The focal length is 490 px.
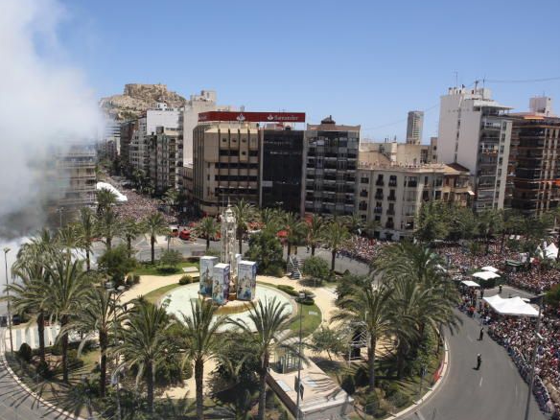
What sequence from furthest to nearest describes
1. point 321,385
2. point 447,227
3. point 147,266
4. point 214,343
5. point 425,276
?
point 447,227, point 147,266, point 425,276, point 321,385, point 214,343

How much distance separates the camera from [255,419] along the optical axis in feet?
103

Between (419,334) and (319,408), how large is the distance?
1009 cm

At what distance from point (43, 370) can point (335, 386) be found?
21193mm

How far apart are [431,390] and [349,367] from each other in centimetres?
603

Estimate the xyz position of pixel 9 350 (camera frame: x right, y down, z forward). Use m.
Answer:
(-22.13, 11.49, 38.48)

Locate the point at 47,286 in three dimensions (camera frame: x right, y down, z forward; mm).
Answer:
(-16596, 5451, 33822)

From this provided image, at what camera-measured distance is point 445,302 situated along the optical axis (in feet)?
126

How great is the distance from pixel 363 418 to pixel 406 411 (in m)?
3.27

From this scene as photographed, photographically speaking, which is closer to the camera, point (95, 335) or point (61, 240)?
point (95, 335)

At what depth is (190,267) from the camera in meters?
66.2

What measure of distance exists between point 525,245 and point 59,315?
214ft

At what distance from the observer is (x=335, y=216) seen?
81.2 metres

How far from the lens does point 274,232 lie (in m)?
66.5

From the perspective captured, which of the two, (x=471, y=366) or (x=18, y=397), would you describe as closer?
(x=18, y=397)

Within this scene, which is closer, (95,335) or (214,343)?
(214,343)

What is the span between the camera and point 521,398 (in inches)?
1459

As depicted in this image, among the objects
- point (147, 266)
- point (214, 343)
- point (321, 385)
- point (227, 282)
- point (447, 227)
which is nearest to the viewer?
point (214, 343)

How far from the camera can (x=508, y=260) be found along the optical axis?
7159 cm

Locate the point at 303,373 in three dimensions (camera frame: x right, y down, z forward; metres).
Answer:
(1.63, 12.27, 37.57)

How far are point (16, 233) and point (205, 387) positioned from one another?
4563 centimetres

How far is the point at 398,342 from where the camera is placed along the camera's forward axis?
38.5 m

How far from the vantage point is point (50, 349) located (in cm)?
3897
